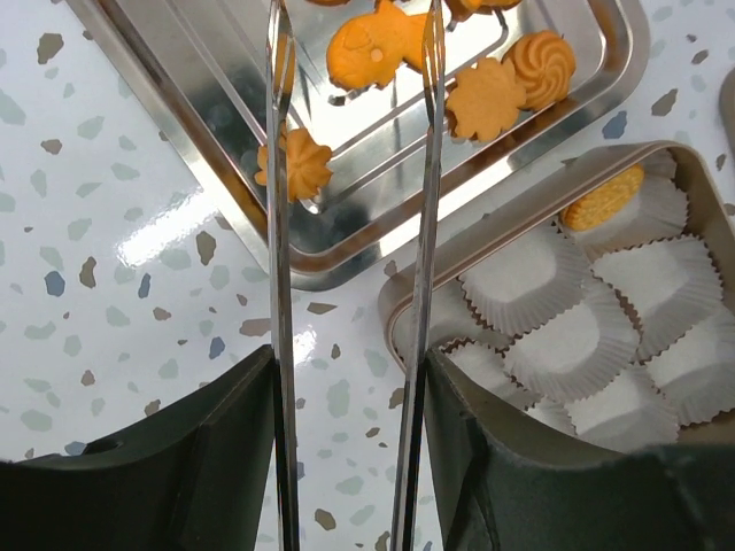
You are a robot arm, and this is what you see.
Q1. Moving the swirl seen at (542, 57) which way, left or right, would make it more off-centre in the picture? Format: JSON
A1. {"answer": "right"}

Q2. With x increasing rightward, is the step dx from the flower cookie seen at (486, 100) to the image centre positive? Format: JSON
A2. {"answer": "no"}

